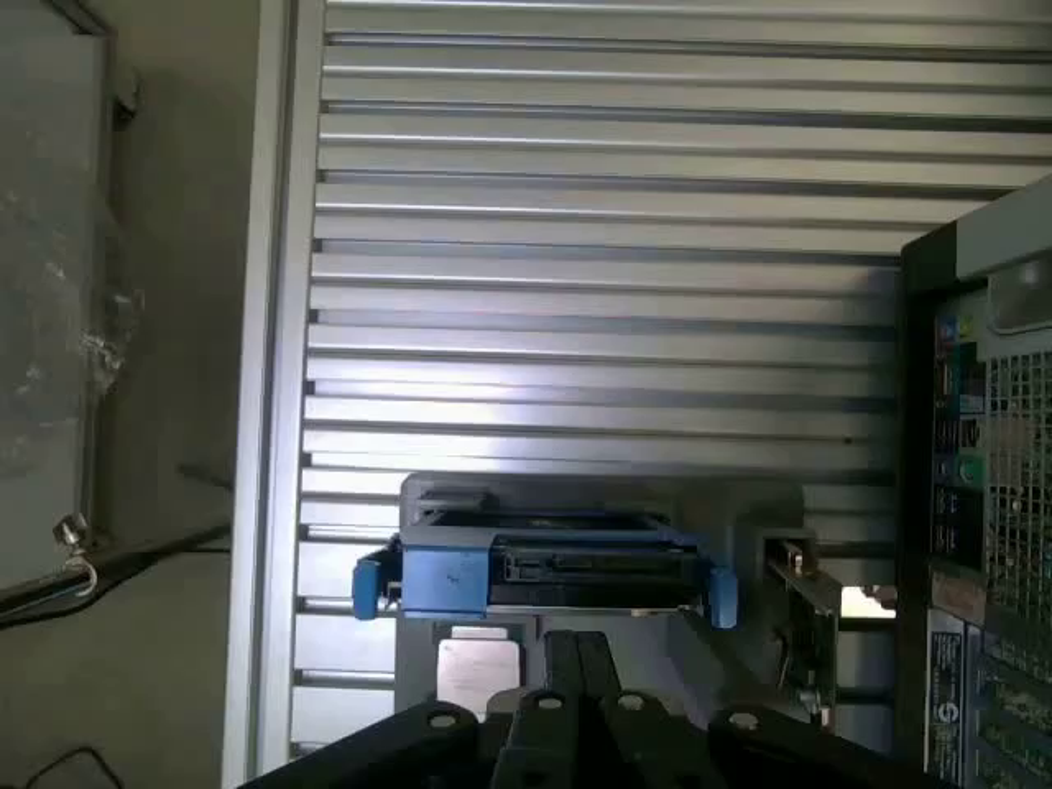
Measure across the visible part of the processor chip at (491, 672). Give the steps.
True size ≈ 4.2 cm
Edges: (438, 672), (521, 672)
Size in the image = 521 − 438 = 83 px
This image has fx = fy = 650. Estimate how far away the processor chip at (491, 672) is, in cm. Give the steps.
Distance from the camera = focal length × true size / size in the image = 650 × 4.2 / 83 = 32.9 cm
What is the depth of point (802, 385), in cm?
34.9
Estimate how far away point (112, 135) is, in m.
1.27
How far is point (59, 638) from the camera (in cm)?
121.4
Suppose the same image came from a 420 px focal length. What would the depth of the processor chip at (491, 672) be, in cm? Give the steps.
Distance from the camera = focal length × true size / size in the image = 420 × 4.2 / 83 = 21.3 cm
